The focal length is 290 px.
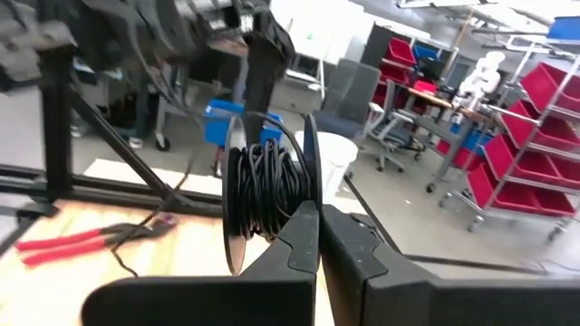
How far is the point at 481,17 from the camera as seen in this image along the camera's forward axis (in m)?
4.76

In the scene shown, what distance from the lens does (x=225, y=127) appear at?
2002 mm

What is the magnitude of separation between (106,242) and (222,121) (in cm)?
154.0

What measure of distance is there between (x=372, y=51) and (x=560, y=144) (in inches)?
103.88

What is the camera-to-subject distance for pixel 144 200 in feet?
2.08

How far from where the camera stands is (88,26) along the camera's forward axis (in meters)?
0.20

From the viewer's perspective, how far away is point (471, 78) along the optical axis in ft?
9.87

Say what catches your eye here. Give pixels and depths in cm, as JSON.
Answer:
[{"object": "spool", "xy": [264, 192], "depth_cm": 12.3}]

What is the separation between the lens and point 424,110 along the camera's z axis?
3.87 m

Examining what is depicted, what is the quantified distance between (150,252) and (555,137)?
3250 mm

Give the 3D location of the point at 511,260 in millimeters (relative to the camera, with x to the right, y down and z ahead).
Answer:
(1887, 820, 2486)

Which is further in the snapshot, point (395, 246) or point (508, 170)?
point (508, 170)

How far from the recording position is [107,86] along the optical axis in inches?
88.06

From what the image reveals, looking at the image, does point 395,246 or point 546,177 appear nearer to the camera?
point 395,246

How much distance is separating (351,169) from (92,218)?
115.71 inches

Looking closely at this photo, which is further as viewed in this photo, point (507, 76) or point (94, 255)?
point (507, 76)

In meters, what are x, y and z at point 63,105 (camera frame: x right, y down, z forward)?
(-0.400, -0.104, 0.510)

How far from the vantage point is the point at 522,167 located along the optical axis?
8.678 ft
